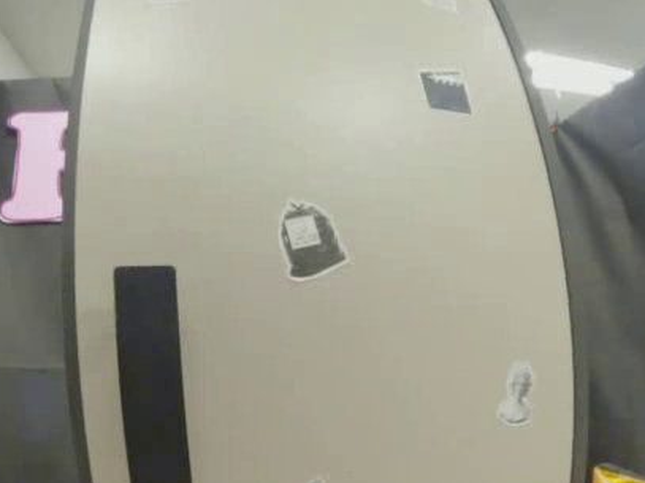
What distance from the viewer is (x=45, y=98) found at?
31.3cm

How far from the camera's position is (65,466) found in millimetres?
226

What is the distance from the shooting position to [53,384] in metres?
0.243

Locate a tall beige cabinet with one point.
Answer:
(335,330)

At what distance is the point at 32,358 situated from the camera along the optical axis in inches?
9.69

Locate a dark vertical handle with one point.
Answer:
(154, 396)

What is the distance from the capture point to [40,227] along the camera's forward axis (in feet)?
0.928

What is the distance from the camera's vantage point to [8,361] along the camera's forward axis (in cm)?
23.8

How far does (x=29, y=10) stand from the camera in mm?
635

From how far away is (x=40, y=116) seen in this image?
1.000 feet
